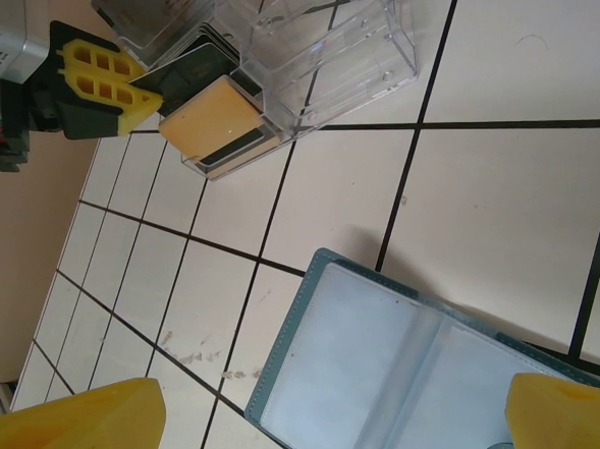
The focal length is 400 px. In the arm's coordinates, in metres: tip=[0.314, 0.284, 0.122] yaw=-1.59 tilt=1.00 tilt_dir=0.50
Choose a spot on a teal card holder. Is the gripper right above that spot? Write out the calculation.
Teal card holder: at (397, 377)
Spot straight below the gripper: (484, 394)
Gap right in the picture ≈ -0.038 m
Gap up in the picture ≈ 0.009 m
Picture right, in the arm's axes = (cos(yaw), sin(yaw)) = (cos(-1.59), sin(-1.59)) = (-0.019, -1.000)
Picture up, in the arm's axes = (-sin(yaw), cos(yaw)) = (1.000, -0.019)
Move = gap right · picture right + gap up · picture up = -0.038 · (-0.019, -1.000) + 0.009 · (1.000, -0.019) = (0.010, 0.038) m
Target = tip + move = (0.314, 0.284) + (0.010, 0.038) = (0.324, 0.322) m
Distance to move = √(0.010² + 0.038²) = 0.039 m
Lined up (within 0.02 m)? 0.039 ≥ 0.02, so no
